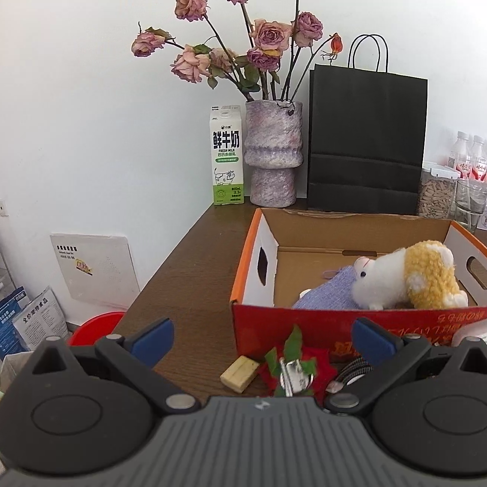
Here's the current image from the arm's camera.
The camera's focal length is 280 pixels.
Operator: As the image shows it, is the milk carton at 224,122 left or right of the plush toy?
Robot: left
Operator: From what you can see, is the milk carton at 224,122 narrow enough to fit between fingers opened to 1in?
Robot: no
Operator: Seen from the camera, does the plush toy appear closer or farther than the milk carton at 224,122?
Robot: closer
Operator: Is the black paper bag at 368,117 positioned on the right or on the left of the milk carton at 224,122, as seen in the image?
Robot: right
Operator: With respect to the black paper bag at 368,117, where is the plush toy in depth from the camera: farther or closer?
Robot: closer
